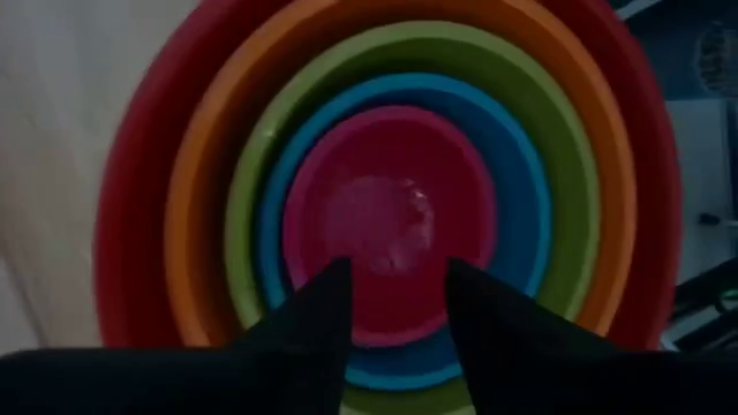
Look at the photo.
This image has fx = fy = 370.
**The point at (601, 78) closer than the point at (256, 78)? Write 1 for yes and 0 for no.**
0

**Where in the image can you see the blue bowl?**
(397, 89)

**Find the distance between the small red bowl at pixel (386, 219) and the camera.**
20.0 cm.

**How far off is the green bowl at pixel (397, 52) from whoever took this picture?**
15.9 cm.

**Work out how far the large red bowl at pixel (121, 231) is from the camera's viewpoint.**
11.4 cm.

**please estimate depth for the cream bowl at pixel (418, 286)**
I'd need a view that shows the cream bowl, and this one doesn't.

